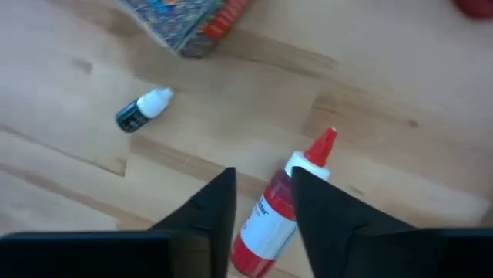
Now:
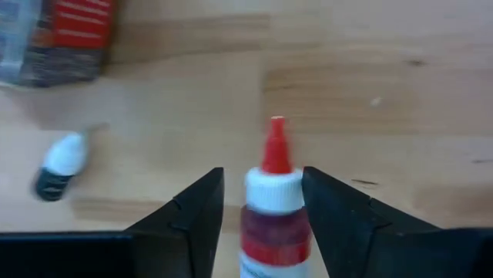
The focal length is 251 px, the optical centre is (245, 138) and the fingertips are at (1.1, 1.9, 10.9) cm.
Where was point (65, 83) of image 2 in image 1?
[190, 56]
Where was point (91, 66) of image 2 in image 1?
[206, 49]
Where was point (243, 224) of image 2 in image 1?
[272, 181]
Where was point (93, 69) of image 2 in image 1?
[206, 51]
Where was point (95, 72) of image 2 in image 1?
[205, 53]
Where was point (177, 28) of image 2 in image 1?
[269, 44]
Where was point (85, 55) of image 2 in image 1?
[210, 42]
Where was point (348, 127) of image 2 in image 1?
[358, 150]
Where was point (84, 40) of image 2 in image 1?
[215, 33]
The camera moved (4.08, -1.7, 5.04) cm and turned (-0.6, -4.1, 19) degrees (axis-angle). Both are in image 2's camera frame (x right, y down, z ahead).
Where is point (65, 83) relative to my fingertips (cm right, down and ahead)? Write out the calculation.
Same point in image 1: (190, 56)
Lens distortion: small
Corrected for the turn = (190, 56) rotated by (0.6, 4.1, -19) degrees = (184, 74)
Disparity in x = 184 − 65 = 119 px
Pixels from centre = 184 − 245 = -61 px
Depth = (focal length × move right − pixels from centre × move ahead) / disparity = (251 × 4.08 − (-61) × 5.04) / 119 = (1024.08 − (-307.44)) / 119 = 1331.52 / 119 = 11.2 cm
Right of the camera = (x − centre x) × depth / focal length = (65 − 245) × 11.2 / 251 = -8.0 cm
Down from the camera = (y − centre y) × depth / focal length = (83 − 138) × 11.2 / 251 = -2.5 cm
Offset = (right, down, depth) − fingertips = (-8.0, -2.5, 11.2) − (1.1, 1.9, 10.9) = (-9.1, -4.4, 0.3) cm
Between the fingers? no
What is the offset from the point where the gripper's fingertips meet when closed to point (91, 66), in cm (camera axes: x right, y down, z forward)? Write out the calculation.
Same point in image 1: (206, 49)
Lens distortion: small
Corrected for the turn = (206, 49) rotated by (0.6, 4.1, -19) degrees = (197, 62)
Disparity in x = 197 − 91 = 106 px
Pixels from centre = 197 − 245 = -48 px
Depth = (focal length × move right − pixels from centre × move ahead) / disparity = (251 × 4.08 − (-48) × 5.04) / 106 = (1024.08 − (-241.92)) / 106 = 1266 / 106 = 11.9 cm
Right of the camera = (x − centre x) × depth / focal length = (91 − 245) × 11.9 / 251 = -7.3 cm
Down from the camera = (y − centre y) × depth / focal length = (66 − 138) × 11.9 / 251 = -3.4 cm
Offset = (right, down, depth) − fingertips = (-7.3, -3.4, 11.9) − (1.1, 1.9, 10.9) = (-8.4, -5.3, 1.0) cm
Between the fingers? no
